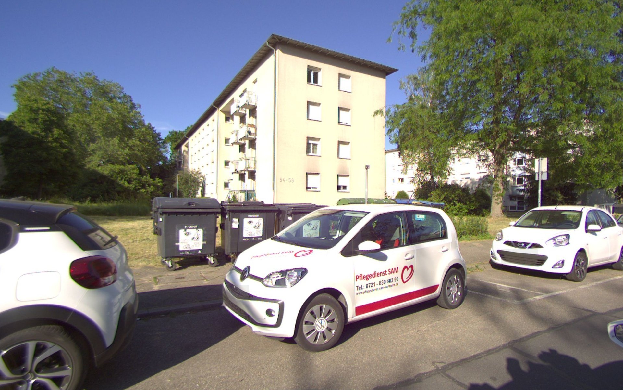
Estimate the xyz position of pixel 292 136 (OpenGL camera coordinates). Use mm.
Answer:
(-1642, 4535, -24916)

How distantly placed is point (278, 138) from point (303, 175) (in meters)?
3.39

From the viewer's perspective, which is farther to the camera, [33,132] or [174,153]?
[174,153]

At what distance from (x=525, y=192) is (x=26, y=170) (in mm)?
63126

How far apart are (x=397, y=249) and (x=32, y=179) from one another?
1894 inches

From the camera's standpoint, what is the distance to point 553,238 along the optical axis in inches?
266

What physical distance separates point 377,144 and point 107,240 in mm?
27932

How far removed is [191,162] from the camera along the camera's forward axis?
187 ft

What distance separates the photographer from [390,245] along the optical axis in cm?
393

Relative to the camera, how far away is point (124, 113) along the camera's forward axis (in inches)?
2235

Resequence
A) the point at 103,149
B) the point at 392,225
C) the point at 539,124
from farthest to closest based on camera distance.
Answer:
the point at 103,149
the point at 539,124
the point at 392,225

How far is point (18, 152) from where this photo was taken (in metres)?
33.2

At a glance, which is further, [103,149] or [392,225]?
[103,149]

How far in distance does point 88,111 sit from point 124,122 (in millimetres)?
5709

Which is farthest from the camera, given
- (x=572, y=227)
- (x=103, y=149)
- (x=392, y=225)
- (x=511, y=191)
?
(x=103, y=149)

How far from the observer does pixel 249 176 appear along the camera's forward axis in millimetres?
29382

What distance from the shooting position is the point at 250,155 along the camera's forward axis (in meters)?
29.4

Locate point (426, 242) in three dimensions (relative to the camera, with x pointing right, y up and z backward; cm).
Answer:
(154, -59, -437)

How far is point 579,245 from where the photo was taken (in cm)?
670

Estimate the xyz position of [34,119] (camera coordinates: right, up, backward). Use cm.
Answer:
(-3121, 842, -3576)

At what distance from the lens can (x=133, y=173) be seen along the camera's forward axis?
31.5 m

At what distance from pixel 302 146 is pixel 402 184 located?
148ft

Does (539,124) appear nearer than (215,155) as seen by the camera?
Yes
